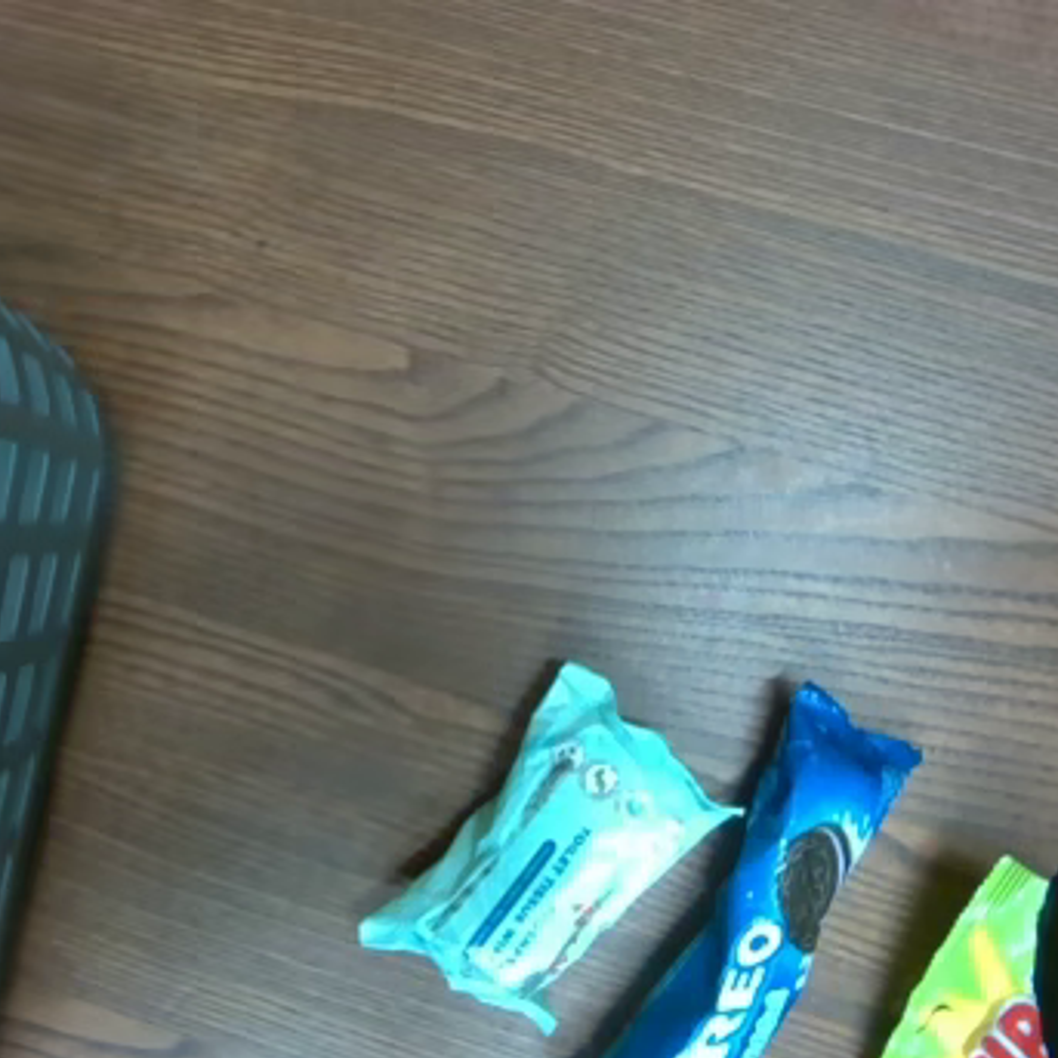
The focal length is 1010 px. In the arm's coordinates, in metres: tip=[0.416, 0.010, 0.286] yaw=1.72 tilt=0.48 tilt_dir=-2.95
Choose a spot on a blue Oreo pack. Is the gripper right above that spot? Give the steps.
Blue Oreo pack: at (689, 1050)
Where the gripper would land: (509, 663)
Gap right in the picture ≈ 0.064 m
Gap up in the picture ≈ -0.129 m
Picture right, in the arm's axes = (cos(yaw), sin(yaw)) = (cos(1.72), sin(1.72)) = (-0.149, 0.989)
Picture up, in the arm's axes = (-sin(yaw), cos(yaw)) = (-0.989, -0.149)
Move = gap right × picture right + gap up × picture up = 0.064 × (-0.149, 0.989) + (-0.129) × (-0.989, -0.149) = (0.118, 0.083) m
New position = tip + move = (0.416, 0.010) + (0.118, 0.083) = (0.534, 0.093) m
Distance to move = √(0.118² + 0.083²) = 0.144 m
Lined up (within 0.02 m)? 0.144 ≥ 0.02, so no
